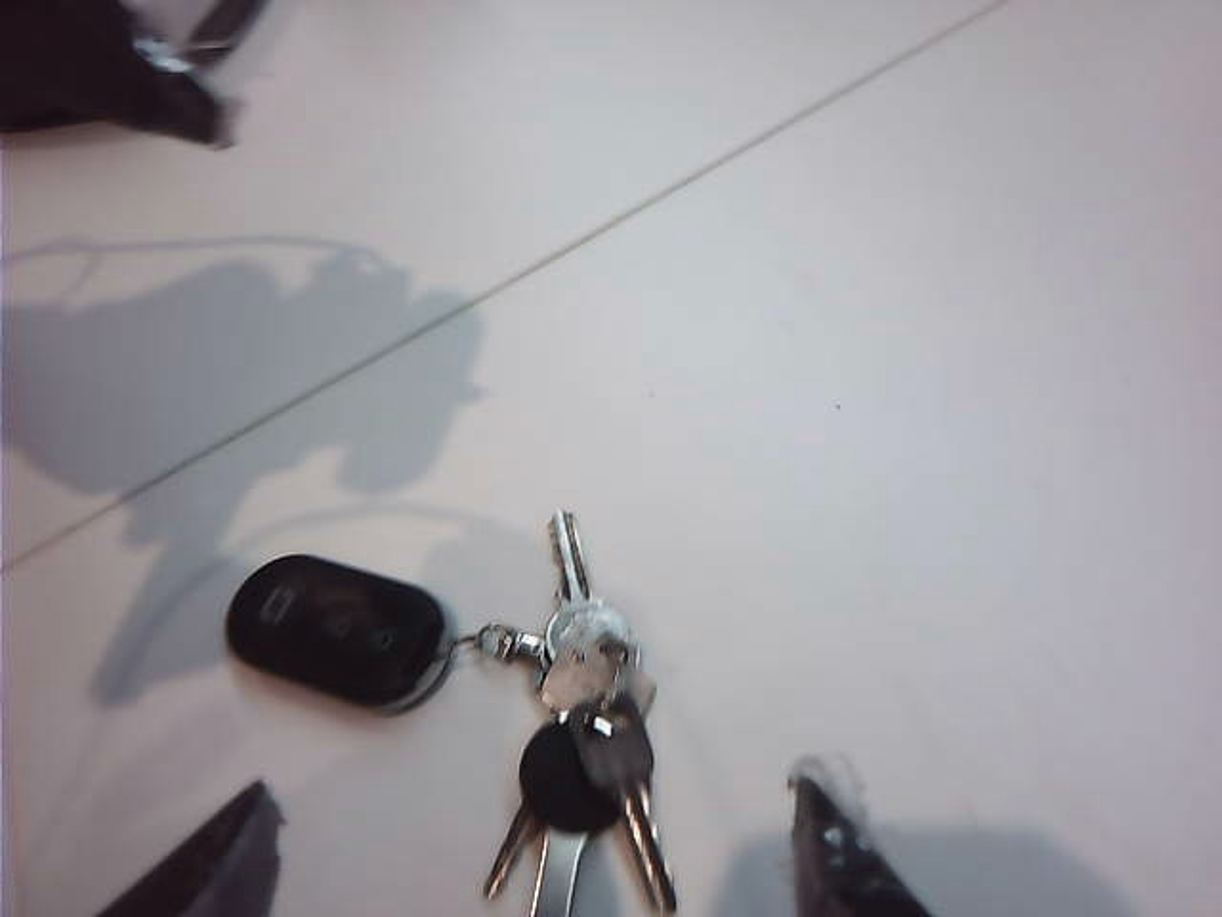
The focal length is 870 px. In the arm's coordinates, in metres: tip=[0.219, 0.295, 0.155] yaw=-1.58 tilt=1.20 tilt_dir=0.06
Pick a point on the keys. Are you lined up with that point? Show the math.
Keys: pixel (590, 717)
Going straight down, the gripper lands: below the image
Offset right in the image ≈ -0.020 m
Offset up in the image ≈ 0.050 m
Image right, in the arm's axes = (cos(yaw), sin(yaw)) = (cos(-1.58), sin(-1.58)) = (-0.009, -1.000)
Image up, in the arm's axes = (-sin(yaw), cos(yaw)) = (1.000, -0.009)
Move = offset right × image right + offset up × image up = -0.020 × (-0.009, -1.000) + 0.050 × (1.000, -0.009) = (0.050, 0.020) m
New position = tip + move = (0.219, 0.295) + (0.050, 0.020) = (0.269, 0.315) m
Distance to move = √(0.050² + 0.020²) = 0.054 m
Lined up (within 0.02 m)? 0.054 ≥ 0.02, so no
